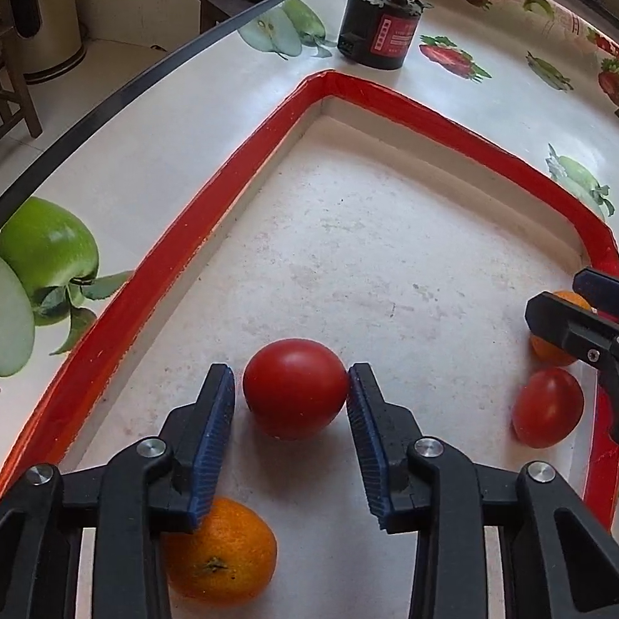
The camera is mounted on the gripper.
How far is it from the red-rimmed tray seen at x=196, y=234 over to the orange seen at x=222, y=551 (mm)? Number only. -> 106
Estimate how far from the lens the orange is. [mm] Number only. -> 79
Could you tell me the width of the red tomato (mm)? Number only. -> 32
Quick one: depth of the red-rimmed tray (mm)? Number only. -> 139
